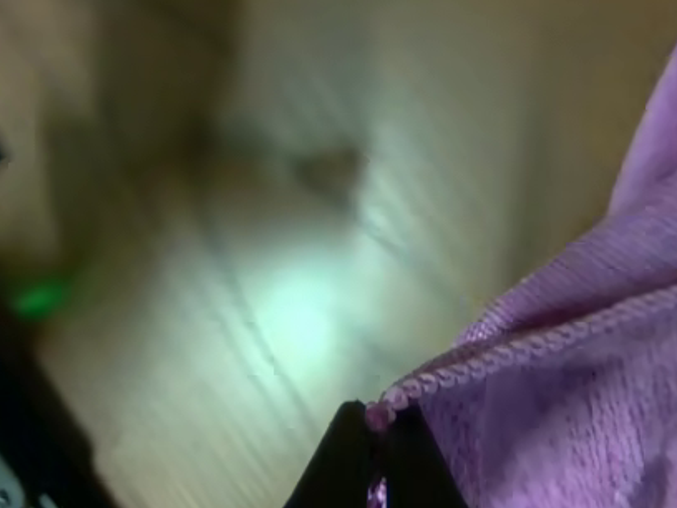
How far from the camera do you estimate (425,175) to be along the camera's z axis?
0.613ft

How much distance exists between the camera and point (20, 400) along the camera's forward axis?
0.285 meters

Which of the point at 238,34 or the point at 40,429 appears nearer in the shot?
the point at 238,34

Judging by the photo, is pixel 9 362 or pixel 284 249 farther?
pixel 9 362

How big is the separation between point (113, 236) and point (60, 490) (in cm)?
13.1

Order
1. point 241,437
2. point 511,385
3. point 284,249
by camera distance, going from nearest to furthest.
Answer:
point 511,385, point 284,249, point 241,437

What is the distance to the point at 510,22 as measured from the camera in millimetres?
168

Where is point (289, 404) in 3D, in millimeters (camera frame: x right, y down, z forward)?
(-20, 62, 226)

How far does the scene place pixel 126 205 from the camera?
240mm

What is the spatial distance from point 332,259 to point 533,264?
74mm

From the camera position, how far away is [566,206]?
171 millimetres

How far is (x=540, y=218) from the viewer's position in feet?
0.574

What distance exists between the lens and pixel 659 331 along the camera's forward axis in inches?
5.98

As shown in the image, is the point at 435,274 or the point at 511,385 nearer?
the point at 511,385

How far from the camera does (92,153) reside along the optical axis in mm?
242

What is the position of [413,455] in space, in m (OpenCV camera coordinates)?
(0.010, 0.027, 0.072)

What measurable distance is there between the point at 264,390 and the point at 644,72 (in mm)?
183

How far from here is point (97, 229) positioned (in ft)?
0.816

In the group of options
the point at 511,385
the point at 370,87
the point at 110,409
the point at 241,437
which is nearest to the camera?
the point at 511,385

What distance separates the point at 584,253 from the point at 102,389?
0.742 ft

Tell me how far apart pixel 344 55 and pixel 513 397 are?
0.422 feet

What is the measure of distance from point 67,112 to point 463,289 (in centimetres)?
18.8

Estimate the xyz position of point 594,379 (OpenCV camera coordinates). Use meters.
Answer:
(0.079, 0.038, 0.160)
